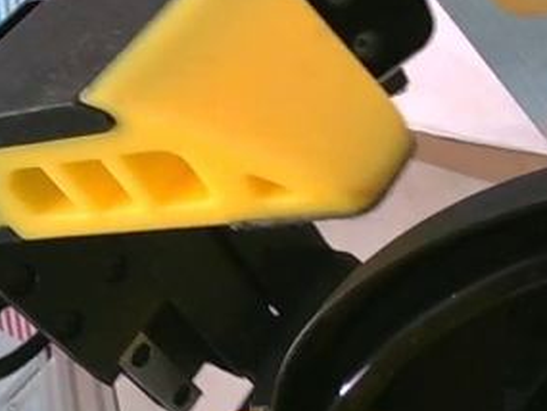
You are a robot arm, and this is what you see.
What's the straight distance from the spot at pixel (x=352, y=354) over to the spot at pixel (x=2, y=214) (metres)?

roughly 0.070 metres

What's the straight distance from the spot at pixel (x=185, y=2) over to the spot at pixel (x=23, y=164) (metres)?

roughly 0.033 metres

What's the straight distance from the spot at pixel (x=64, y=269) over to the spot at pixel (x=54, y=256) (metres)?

roughly 0.004 metres

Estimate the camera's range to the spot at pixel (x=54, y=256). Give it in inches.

roughly 6.1 inches

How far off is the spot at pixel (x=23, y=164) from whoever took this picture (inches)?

roughly 4.4 inches

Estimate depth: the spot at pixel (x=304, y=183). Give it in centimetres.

roughly 9.7 centimetres

